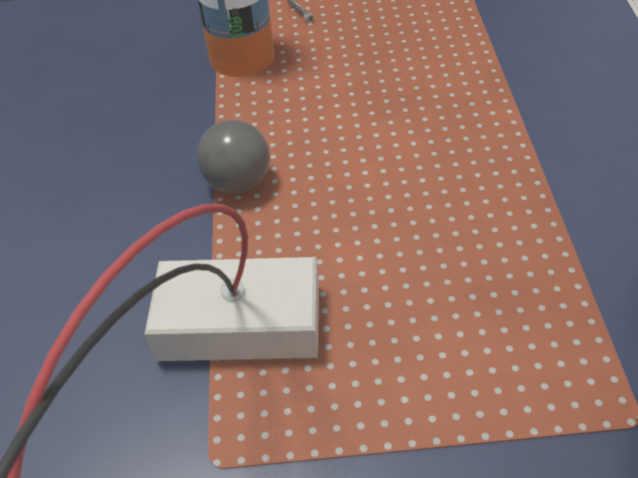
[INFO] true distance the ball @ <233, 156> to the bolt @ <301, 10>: 25.4 centimetres
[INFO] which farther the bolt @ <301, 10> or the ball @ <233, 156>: the bolt
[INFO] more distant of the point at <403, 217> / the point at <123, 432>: the point at <403, 217>
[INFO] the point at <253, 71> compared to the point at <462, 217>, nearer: the point at <462, 217>
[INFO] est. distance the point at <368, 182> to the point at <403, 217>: 4.6 centimetres
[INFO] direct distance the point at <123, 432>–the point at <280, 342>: 10.8 centimetres
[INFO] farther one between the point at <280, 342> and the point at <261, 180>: the point at <261, 180>
